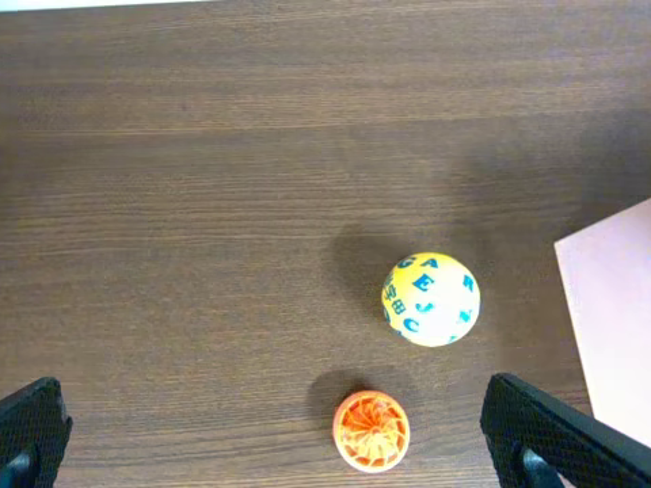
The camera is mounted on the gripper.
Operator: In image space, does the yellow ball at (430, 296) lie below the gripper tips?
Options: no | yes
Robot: no
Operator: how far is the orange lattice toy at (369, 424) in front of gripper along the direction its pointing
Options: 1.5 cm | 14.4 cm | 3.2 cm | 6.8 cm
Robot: 14.4 cm
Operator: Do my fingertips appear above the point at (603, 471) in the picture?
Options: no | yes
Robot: yes
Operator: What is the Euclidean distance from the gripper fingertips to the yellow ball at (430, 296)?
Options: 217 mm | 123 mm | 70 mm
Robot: 217 mm
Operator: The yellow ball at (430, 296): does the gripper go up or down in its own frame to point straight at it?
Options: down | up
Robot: down
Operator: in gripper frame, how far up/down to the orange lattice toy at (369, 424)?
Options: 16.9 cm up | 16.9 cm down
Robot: 16.9 cm down
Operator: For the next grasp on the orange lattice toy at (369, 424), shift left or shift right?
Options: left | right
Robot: right
